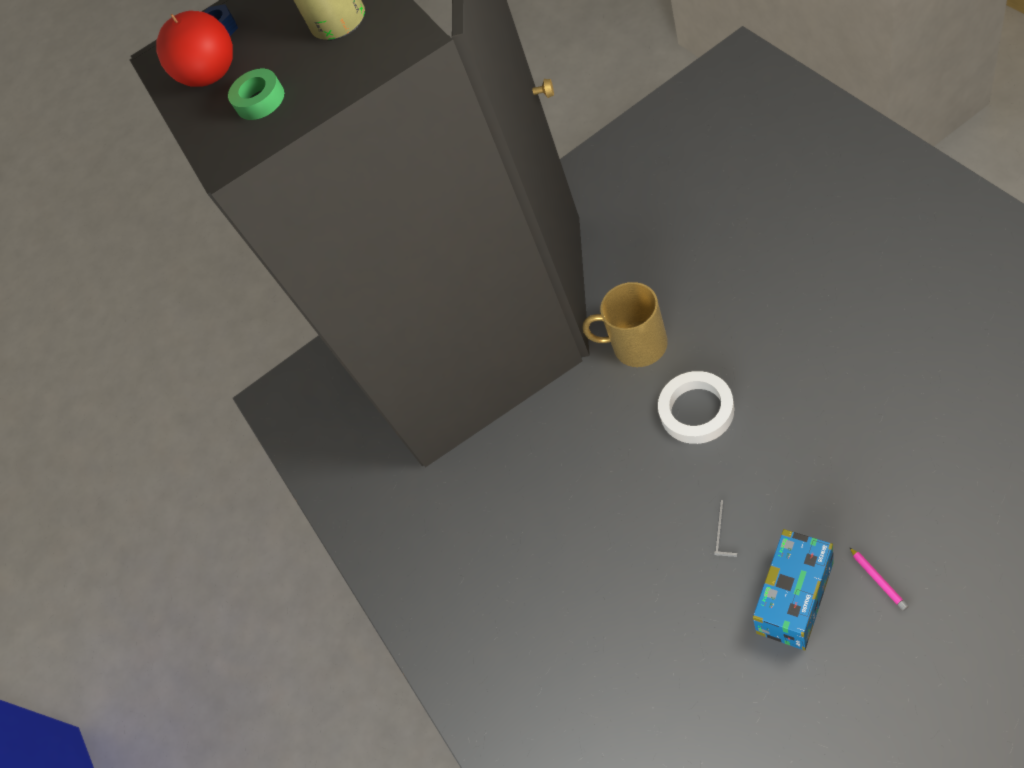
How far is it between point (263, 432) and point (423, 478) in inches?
12.54

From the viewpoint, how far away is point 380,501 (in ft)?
5.147

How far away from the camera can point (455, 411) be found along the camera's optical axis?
151.7 cm

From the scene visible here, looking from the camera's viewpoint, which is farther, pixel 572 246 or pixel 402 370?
pixel 572 246

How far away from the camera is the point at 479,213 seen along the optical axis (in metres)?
1.256

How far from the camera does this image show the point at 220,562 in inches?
98.85

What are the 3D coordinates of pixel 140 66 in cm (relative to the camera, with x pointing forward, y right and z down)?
(119.2, -44.1, -37.7)

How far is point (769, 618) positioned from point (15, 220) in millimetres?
3098

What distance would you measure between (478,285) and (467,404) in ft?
0.782

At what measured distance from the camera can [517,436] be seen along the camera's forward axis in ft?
5.122

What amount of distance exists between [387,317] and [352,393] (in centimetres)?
41.8

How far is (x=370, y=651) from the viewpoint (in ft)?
7.482

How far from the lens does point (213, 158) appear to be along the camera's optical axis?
1.069 metres

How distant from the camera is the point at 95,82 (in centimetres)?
372.7

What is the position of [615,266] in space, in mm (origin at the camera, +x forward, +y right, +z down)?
(1677, 173, -196)

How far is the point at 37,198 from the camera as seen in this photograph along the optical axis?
11.371ft

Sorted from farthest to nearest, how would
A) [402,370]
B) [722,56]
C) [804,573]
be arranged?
1. [722,56]
2. [402,370]
3. [804,573]

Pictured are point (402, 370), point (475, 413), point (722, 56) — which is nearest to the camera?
point (402, 370)

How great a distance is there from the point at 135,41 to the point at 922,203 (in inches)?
125.74

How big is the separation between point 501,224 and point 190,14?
437 mm

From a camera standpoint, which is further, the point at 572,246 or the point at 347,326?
the point at 572,246

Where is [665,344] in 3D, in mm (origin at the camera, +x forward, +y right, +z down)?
(1559, 238, -61)

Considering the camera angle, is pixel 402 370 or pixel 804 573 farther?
pixel 402 370
